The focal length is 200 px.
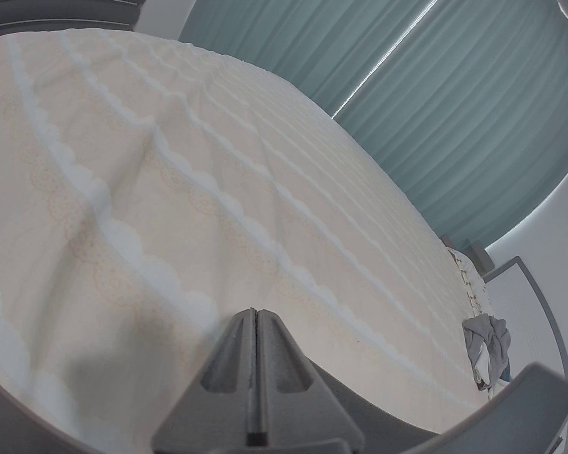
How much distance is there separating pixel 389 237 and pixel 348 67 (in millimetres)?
1354

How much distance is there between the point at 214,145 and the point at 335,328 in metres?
0.204

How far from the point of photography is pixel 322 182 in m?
0.308

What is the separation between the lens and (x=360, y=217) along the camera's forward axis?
0.328 m

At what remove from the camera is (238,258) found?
0.133 metres

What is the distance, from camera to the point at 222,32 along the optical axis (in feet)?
3.917

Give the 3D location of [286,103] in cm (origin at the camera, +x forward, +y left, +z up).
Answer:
(51.9, -1.5, 35.4)

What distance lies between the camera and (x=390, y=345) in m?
0.194

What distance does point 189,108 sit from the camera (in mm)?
197

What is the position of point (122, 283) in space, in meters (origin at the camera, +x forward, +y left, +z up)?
(0.077, 0.077, -0.029)

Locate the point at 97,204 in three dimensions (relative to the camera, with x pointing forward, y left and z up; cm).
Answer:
(8.1, 10.1, 1.1)

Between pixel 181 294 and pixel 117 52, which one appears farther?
pixel 117 52

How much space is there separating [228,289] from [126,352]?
65 mm

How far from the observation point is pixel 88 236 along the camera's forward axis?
7.2 centimetres

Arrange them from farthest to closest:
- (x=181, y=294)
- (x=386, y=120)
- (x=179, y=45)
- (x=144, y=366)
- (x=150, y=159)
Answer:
(x=386, y=120), (x=179, y=45), (x=150, y=159), (x=181, y=294), (x=144, y=366)

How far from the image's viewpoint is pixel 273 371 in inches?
2.29

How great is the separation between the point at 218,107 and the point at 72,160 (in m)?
0.212

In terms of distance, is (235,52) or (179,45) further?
(235,52)

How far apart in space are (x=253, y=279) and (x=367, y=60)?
1.586 m

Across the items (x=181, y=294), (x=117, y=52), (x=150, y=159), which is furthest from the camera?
(x=117, y=52)

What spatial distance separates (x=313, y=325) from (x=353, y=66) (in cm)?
157.6

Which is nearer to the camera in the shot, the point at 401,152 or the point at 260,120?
the point at 260,120

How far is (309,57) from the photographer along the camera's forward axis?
45.56 inches
